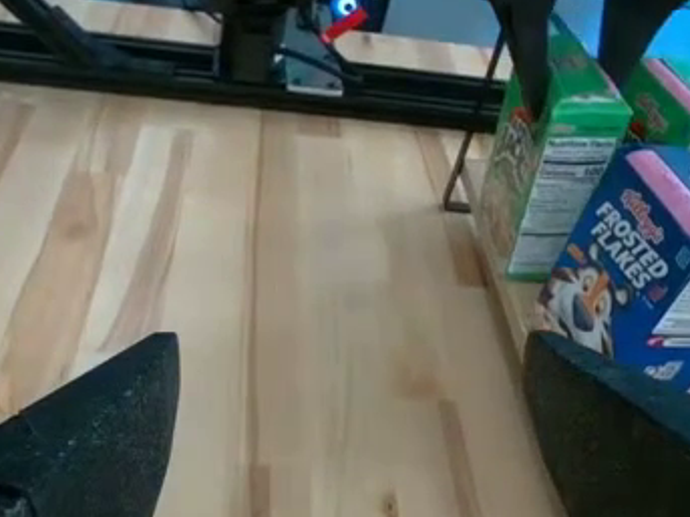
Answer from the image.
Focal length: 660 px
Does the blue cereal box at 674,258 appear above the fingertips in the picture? Yes.
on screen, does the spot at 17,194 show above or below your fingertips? The spot at 17,194 appears above the fingertips in the picture.
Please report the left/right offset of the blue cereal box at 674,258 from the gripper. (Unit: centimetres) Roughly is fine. 13 centimetres right, approximately.
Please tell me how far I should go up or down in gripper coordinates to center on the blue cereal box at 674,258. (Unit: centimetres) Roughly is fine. It's 4 centimetres down.
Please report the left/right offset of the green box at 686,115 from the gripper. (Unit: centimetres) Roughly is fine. 18 centimetres right, approximately.
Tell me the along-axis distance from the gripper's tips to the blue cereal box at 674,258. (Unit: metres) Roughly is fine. 0.14 metres along the approach axis.
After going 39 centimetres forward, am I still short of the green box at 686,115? No
